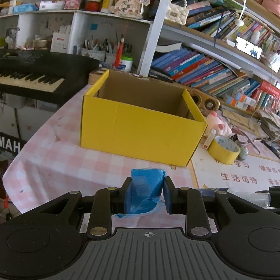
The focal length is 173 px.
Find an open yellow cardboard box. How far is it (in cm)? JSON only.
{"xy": [139, 127], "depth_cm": 31.8}
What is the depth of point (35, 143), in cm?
30.5
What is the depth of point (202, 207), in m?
0.08
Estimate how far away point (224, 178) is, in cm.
38.9
